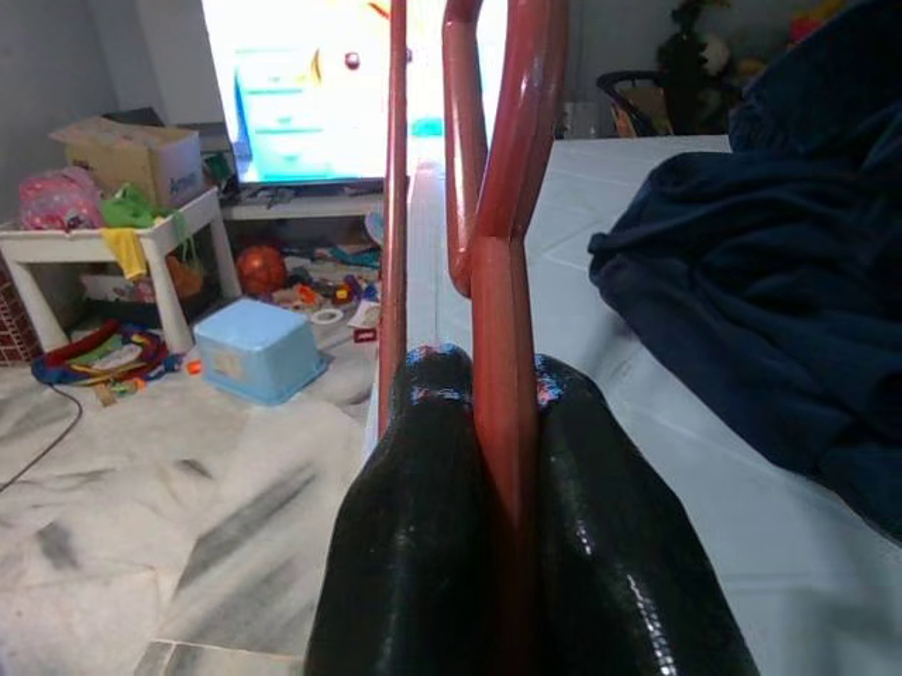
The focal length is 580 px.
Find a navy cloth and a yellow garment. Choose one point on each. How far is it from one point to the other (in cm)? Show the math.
Navy cloth: at (750, 264), depth ≈ 26.1 cm
Yellow garment: at (123, 242), depth ≈ 152.7 cm
Gap in the image plane ≈ 104.4 cm
Depth gap = 152.7 − 26.1 = 126.6 cm
Distance = √(gap in the image plane² + depth gap²) = √(104.4² + 126.6²) = 164.1 cm
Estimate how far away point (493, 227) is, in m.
0.091
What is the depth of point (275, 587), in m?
0.999
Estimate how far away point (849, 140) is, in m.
0.258
